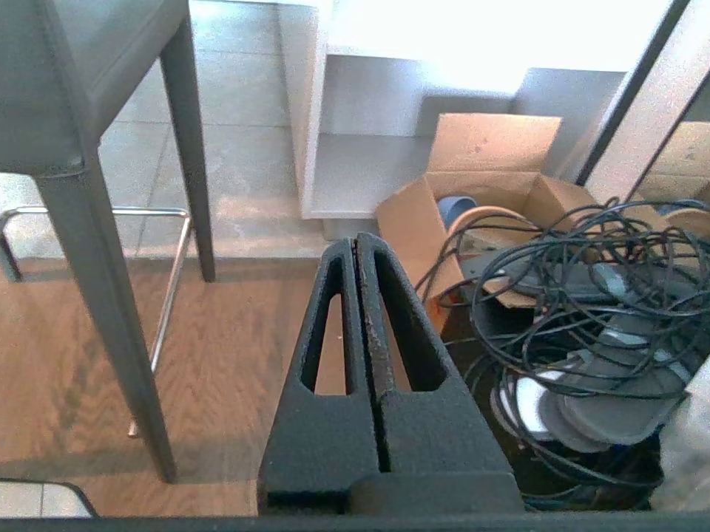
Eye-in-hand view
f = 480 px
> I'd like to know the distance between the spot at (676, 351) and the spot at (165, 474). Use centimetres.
65.7 cm
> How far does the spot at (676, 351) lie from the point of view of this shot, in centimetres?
53.0 cm
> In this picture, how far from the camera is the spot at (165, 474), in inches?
25.7 in
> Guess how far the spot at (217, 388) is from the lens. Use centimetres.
80.1 cm
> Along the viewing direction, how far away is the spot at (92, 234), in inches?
14.2 in
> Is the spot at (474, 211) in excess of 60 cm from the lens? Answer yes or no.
yes
